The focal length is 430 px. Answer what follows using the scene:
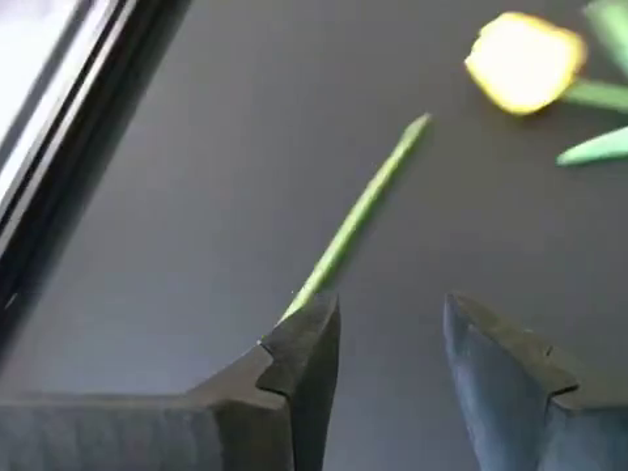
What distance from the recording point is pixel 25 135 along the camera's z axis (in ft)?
0.863

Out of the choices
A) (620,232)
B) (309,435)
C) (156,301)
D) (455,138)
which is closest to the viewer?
(309,435)

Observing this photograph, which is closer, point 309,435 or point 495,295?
point 309,435

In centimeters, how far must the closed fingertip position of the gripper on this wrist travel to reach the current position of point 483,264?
9.6

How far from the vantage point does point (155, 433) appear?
3.8 cm

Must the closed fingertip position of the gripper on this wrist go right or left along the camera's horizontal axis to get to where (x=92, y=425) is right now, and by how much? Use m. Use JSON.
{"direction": "left", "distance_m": 0.041}

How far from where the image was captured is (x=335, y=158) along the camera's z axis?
0.222m

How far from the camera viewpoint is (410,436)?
0.176 m

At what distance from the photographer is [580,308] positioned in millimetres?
169

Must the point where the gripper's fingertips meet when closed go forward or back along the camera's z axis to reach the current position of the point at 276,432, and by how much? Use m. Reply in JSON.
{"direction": "back", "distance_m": 0.054}

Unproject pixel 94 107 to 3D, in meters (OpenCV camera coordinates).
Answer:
(-0.131, -0.077, 0.269)

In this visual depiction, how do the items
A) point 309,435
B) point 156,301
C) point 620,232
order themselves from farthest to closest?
1. point 156,301
2. point 620,232
3. point 309,435

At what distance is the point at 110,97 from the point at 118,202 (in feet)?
0.229

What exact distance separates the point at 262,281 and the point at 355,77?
4.76 inches

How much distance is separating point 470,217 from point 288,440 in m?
0.160

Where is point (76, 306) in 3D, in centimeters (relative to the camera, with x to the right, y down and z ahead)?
(-12.8, 3.9, 24.3)

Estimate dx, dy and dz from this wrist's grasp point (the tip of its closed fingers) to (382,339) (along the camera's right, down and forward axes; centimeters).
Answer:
(1.0, 2.7, 8.3)

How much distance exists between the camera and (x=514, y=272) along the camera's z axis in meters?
0.181

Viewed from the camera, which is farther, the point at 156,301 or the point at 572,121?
the point at 156,301

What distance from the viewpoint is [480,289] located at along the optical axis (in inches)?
7.23

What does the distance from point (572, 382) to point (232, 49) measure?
25.8cm

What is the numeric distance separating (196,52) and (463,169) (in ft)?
0.583

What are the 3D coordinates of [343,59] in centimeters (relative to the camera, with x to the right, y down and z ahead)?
(1.7, -9.9, 23.7)

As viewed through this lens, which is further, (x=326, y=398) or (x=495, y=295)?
(x=495, y=295)

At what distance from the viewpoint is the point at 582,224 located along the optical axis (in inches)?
7.00

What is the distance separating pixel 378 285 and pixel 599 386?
0.141 metres

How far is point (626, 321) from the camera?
16.3 cm
